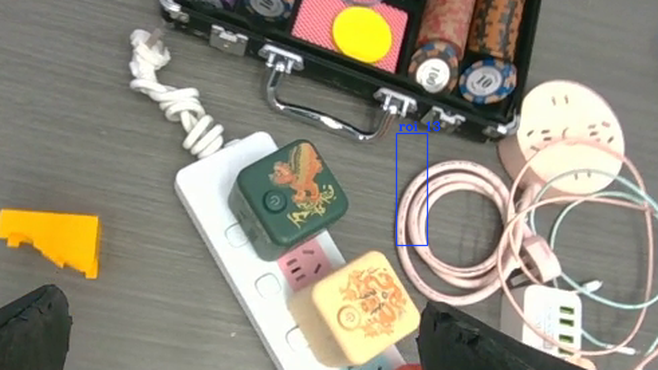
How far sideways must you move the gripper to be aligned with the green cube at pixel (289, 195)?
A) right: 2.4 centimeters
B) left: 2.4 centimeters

A)

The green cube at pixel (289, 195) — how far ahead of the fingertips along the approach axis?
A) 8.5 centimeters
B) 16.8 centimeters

B)

